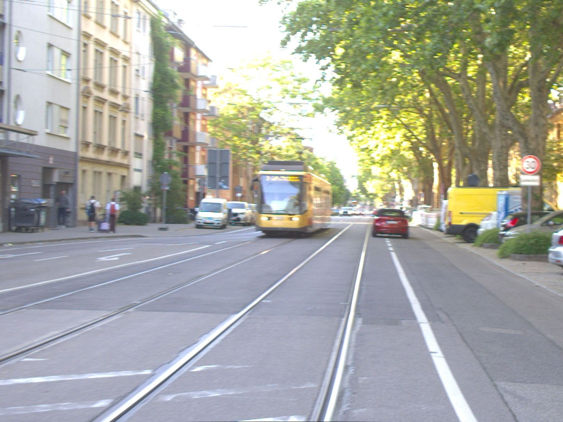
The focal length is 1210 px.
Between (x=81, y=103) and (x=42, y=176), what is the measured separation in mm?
7637

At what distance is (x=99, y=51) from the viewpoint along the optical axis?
6542cm

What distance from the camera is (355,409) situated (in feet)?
29.8

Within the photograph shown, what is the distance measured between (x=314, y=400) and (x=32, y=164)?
45.0 metres

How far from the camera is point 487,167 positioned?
6726cm

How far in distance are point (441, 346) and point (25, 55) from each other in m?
40.8

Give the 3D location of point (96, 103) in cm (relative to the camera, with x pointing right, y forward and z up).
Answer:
(-995, 6482, 574)

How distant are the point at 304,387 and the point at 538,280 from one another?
18740 millimetres

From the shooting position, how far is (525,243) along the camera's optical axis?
3660 centimetres

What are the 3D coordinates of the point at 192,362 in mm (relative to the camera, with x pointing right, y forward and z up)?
(-852, 11568, -1448)

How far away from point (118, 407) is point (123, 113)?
6340 centimetres

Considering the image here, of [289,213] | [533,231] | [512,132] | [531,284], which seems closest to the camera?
[531,284]

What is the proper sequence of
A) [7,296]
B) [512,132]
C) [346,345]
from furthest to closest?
[512,132] → [7,296] → [346,345]

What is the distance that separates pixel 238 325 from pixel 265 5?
54.7 meters

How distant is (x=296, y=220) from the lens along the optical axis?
53395 mm

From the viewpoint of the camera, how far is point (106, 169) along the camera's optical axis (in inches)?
2647

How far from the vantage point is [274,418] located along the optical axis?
8684 mm

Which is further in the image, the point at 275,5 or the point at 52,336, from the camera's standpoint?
the point at 275,5

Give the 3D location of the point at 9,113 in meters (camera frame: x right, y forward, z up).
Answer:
(-11.36, 50.22, 4.04)

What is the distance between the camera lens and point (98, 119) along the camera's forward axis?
65.3 metres

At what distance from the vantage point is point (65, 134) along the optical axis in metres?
58.2

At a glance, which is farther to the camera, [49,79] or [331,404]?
[49,79]

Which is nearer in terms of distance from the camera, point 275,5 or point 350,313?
point 350,313
